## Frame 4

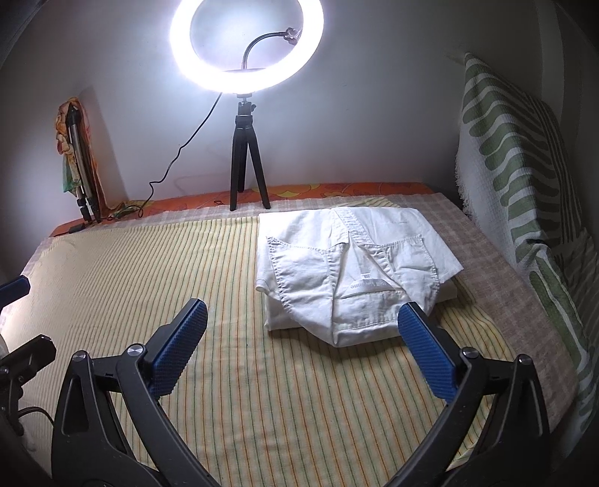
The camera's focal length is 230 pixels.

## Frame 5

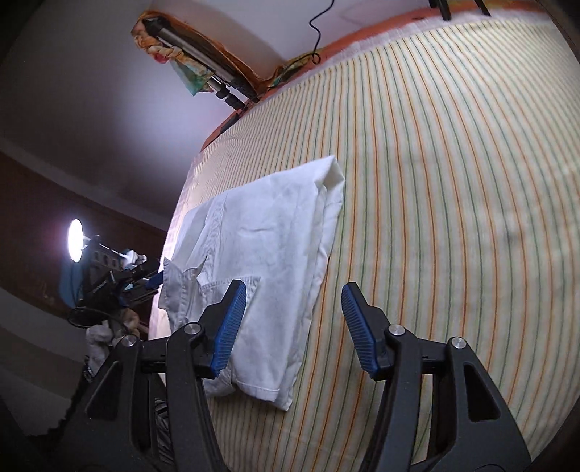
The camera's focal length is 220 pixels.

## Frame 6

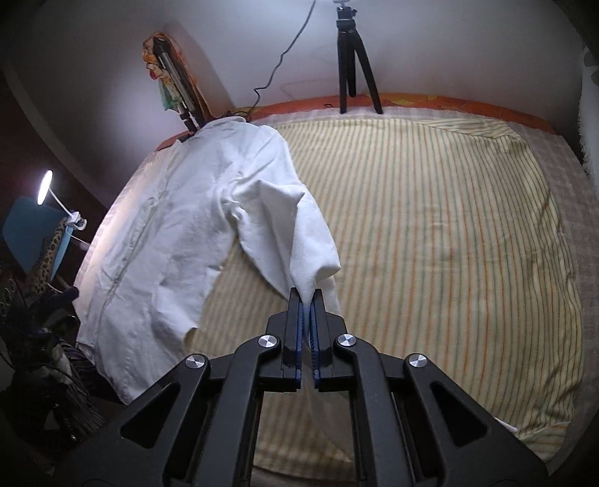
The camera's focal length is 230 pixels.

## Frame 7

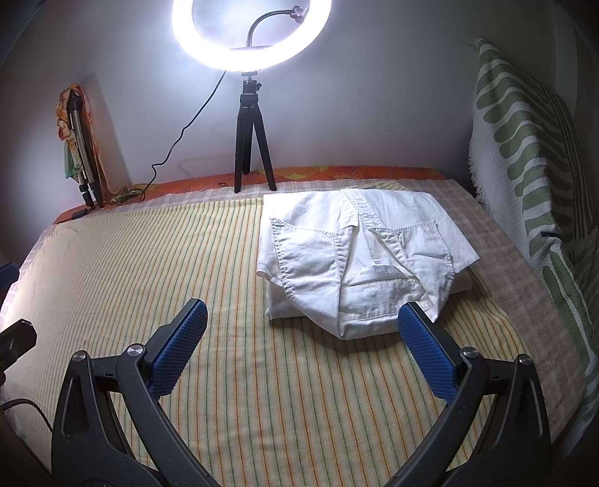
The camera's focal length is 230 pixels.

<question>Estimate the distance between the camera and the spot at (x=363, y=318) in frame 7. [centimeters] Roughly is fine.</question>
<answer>19 centimetres</answer>
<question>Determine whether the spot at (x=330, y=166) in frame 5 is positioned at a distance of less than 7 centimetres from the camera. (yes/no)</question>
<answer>No</answer>
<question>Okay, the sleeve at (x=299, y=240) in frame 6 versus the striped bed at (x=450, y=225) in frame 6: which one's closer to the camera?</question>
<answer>The sleeve</answer>
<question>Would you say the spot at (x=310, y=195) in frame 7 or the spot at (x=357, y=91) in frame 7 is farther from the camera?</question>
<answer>The spot at (x=357, y=91) in frame 7</answer>
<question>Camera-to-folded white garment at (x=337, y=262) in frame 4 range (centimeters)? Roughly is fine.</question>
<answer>27 centimetres</answer>
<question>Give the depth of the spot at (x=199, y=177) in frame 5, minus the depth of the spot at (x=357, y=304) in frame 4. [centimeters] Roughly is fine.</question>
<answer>25 centimetres</answer>
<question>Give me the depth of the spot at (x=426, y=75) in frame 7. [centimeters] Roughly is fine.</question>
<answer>35 centimetres</answer>
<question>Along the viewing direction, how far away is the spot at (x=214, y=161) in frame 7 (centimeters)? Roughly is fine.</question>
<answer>45 centimetres</answer>
